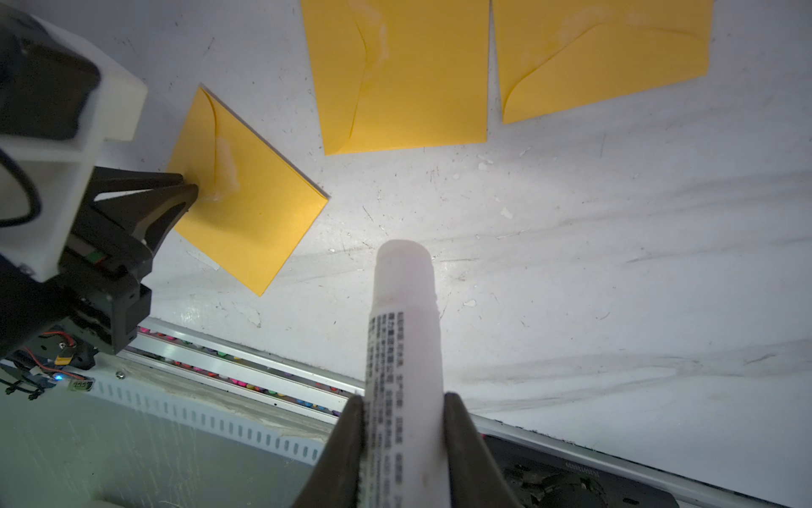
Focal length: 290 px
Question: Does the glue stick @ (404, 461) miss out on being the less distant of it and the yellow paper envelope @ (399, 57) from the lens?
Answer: no

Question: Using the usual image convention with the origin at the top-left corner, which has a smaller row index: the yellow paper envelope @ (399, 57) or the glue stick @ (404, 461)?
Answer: the yellow paper envelope

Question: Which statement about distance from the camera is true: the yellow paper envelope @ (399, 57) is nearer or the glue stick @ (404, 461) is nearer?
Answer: the glue stick is nearer

